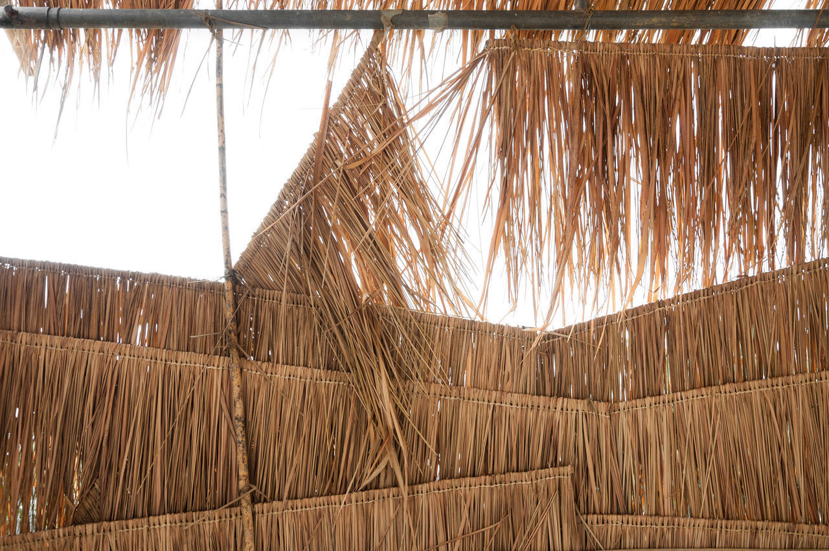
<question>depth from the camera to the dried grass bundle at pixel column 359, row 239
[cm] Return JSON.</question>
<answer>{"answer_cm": 184.0}</answer>
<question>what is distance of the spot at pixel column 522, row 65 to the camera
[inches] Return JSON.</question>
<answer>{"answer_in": 74.7}</answer>
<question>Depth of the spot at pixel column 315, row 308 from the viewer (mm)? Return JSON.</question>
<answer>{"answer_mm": 1818}</answer>
